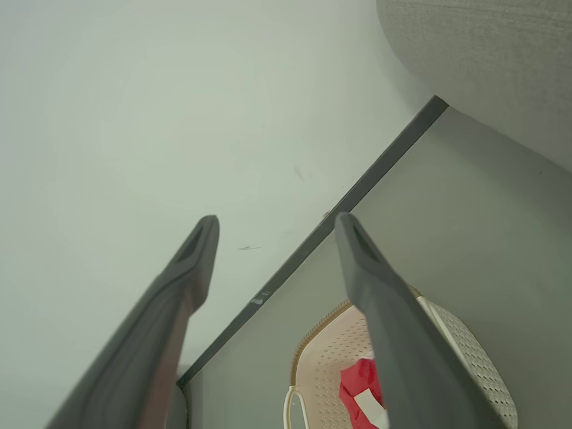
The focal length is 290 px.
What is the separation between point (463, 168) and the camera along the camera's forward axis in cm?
54.3

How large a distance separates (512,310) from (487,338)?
0.169 feet

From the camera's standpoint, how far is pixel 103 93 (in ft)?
1.498

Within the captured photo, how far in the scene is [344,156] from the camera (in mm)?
640

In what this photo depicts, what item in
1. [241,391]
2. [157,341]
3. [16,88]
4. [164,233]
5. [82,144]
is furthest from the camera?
[241,391]

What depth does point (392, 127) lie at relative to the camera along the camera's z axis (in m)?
0.615

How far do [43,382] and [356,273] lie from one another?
1.516 meters

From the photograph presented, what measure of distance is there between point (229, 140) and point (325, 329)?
384 mm

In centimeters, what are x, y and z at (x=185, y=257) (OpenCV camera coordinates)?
(-3.0, 1.3, 8.6)

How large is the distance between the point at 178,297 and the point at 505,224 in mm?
524

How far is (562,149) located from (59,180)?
2.411 feet

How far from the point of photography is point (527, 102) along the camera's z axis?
0.236 m

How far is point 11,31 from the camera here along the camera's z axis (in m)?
0.367

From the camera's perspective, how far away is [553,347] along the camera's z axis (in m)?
0.368

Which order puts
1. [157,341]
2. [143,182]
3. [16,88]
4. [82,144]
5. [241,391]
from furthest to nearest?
[241,391]
[143,182]
[82,144]
[16,88]
[157,341]

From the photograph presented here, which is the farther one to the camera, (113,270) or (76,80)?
(113,270)

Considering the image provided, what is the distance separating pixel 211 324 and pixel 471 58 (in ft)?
3.225

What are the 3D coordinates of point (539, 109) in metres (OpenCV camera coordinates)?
(0.191, -0.079, 0.229)

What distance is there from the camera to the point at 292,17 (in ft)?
1.473

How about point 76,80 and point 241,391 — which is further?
point 241,391

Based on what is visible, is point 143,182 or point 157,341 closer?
point 157,341

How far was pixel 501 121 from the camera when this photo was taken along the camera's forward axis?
32.2cm

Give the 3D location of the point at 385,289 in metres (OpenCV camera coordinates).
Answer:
(0.025, 0.019, 0.077)
